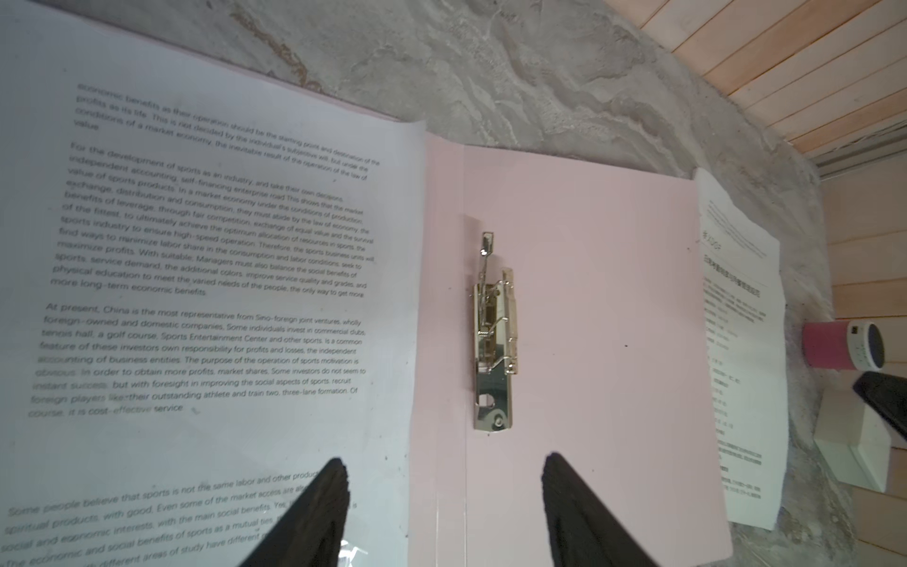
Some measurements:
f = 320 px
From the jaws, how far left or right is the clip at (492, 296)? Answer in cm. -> 3.8 centimetres to the right
